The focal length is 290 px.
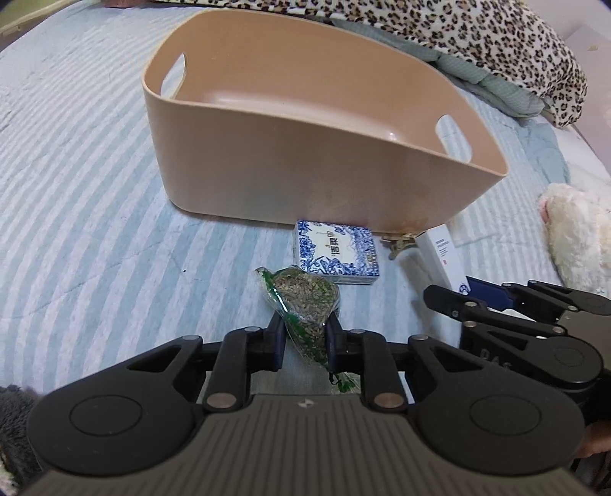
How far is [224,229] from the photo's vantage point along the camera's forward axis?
22.0 cm

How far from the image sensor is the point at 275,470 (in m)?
0.040

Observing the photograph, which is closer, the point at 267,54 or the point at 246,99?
the point at 267,54

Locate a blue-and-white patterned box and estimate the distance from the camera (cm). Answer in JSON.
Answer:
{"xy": [336, 252], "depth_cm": 21.1}

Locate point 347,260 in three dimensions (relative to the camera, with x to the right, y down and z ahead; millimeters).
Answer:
(30, 8, 210)

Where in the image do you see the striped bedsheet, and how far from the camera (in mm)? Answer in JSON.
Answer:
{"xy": [96, 229], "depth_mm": 184}

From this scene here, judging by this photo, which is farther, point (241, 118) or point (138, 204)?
point (138, 204)

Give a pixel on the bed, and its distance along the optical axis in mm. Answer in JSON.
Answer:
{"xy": [401, 305], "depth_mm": 225}

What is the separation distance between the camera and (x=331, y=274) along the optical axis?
20.2 cm

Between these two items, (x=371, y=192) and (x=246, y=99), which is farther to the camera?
(x=246, y=99)

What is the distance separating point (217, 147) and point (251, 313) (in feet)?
0.366

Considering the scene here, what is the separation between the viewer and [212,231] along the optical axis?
216mm

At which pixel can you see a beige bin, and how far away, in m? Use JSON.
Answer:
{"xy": [306, 160], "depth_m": 0.161}

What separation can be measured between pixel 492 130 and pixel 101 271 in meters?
0.717

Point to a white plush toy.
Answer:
[577, 237]

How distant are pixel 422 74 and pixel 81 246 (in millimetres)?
400

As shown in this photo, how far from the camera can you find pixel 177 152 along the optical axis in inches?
5.97

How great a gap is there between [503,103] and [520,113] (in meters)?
0.073

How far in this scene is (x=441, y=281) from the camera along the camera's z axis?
0.196 metres

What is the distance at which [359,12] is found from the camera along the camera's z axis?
1.555 ft

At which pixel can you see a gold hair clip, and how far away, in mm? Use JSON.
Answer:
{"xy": [401, 242], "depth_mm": 247}

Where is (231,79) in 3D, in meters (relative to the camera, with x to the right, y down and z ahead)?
(-0.087, -0.197, 0.280)

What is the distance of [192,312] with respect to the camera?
7.10 inches
